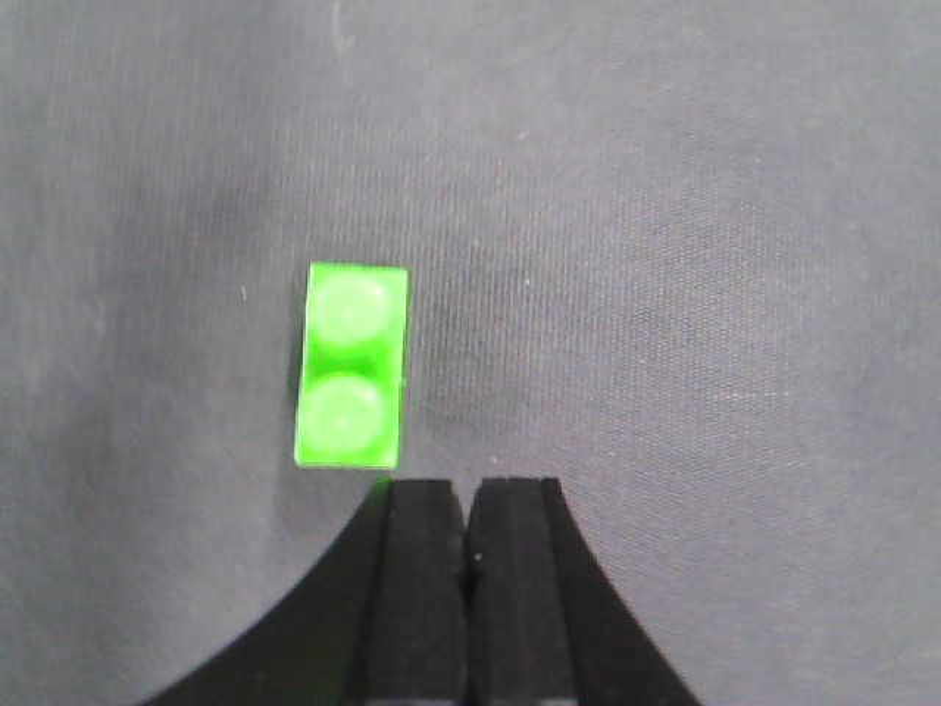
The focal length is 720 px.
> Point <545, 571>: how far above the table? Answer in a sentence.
It's 17.1 cm up.
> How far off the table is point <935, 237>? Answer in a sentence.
Its height is 0.0 cm.
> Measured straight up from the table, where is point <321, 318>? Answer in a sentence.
Its height is 3.7 cm.
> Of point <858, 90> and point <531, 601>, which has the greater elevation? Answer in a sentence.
Point <531, 601> is higher.
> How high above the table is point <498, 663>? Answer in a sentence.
It's 18.6 cm up.
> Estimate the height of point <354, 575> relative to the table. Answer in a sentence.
Its height is 17.1 cm.
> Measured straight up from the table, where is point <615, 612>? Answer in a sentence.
It's 17.7 cm up.
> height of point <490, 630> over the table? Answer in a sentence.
It's 18.1 cm up.
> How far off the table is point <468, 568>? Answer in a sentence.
Its height is 16.8 cm.
